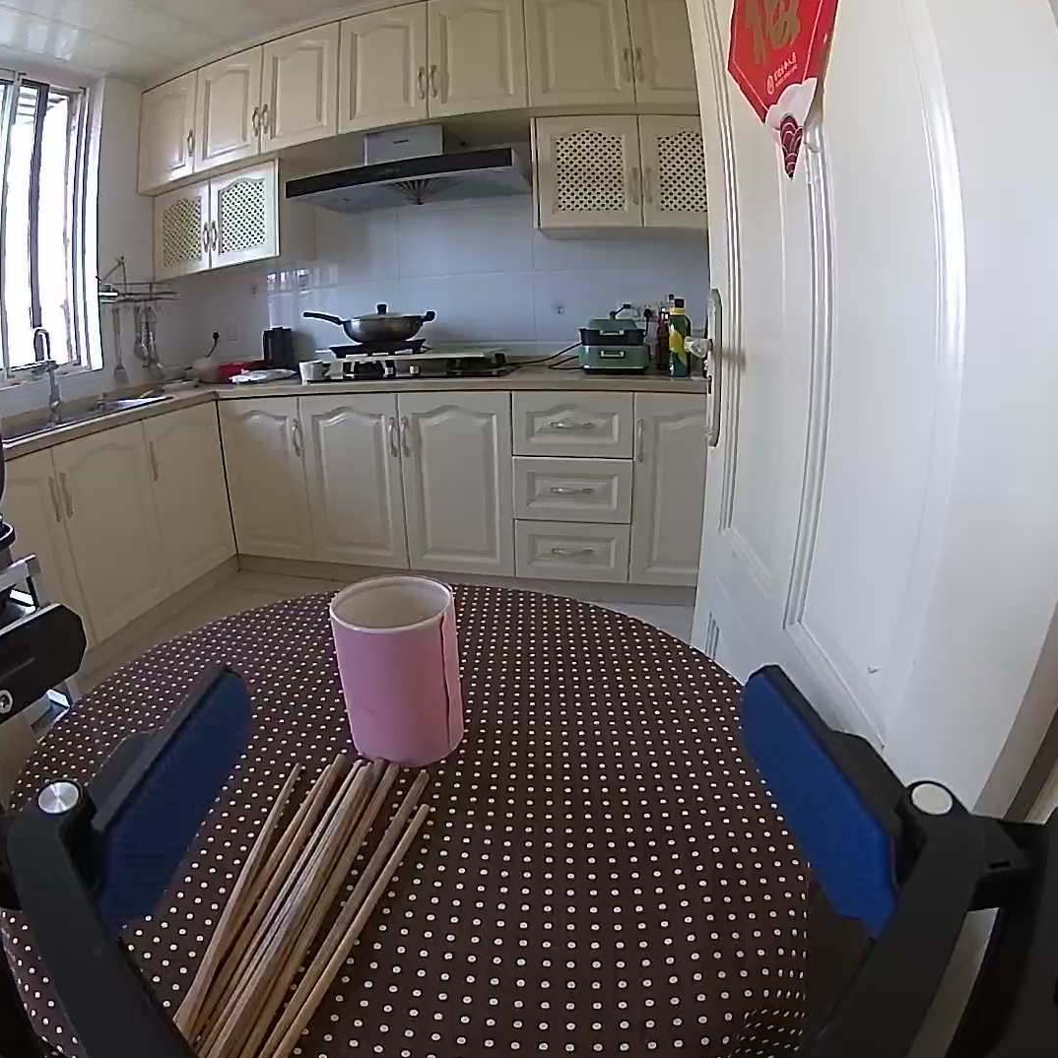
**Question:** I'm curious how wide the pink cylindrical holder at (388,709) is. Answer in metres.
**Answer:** approx. 0.075 m

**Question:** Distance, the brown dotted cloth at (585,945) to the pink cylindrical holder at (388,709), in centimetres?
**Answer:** approx. 18.9 cm

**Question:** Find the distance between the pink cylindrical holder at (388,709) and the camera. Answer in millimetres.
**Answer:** approx. 363 mm

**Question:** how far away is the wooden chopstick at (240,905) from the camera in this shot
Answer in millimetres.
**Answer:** approx. 246 mm

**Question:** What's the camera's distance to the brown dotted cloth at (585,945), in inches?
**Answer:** approx. 9.2 in

